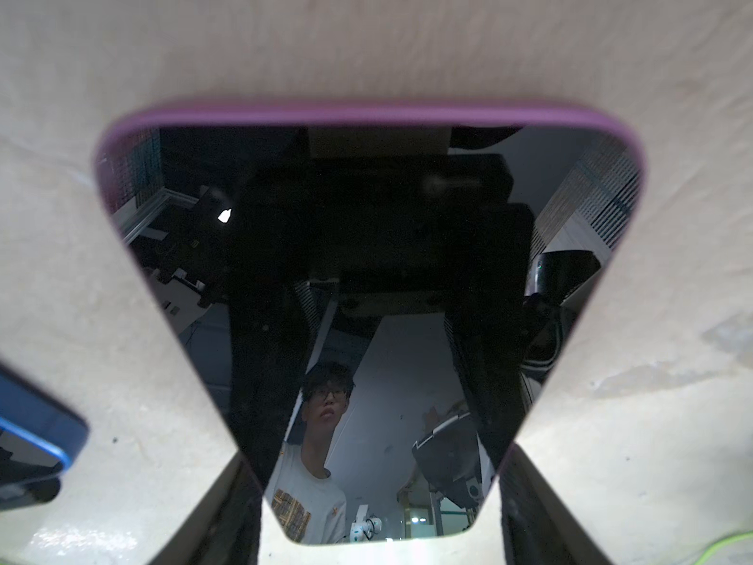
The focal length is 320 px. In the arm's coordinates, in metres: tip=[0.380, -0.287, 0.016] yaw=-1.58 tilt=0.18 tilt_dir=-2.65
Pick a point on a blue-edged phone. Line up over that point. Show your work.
Blue-edged phone: pixel (17, 439)
Spot straight below the gripper: (393, 459)
Offset right in the picture ≈ -0.083 m
Offset up in the picture ≈ 0.029 m
Picture right, in the arm's axes = (cos(yaw), sin(yaw)) = (cos(-1.58), sin(-1.58)) = (-0.009, -1.000)
Picture up, in the arm's axes = (-sin(yaw), cos(yaw)) = (1.000, -0.009)
Move = offset right × picture right + offset up × picture up = -0.083 × (-0.009, -1.000) + 0.029 × (1.000, -0.009) = (0.030, 0.083) m
Goal = tip + move = (0.380, -0.287) + (0.030, 0.083) = (0.410, -0.204) m
Length of the move = √(0.030² + 0.083²) = 0.088 m
Lined up to begin with (within 0.02 m)? 0.088 ≥ 0.02, so no
